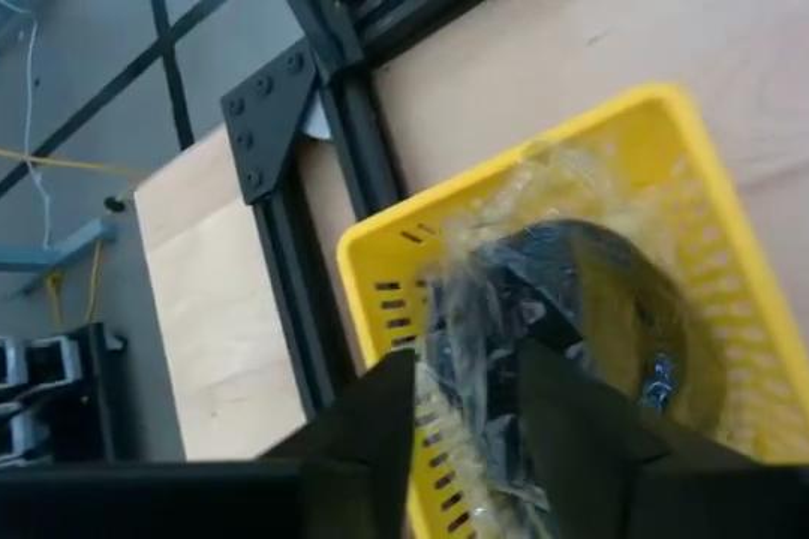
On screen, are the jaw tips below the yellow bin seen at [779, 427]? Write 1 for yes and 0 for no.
0
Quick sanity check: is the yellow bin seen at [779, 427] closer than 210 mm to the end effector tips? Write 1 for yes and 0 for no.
1
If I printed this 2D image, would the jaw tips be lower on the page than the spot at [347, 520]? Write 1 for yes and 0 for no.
0
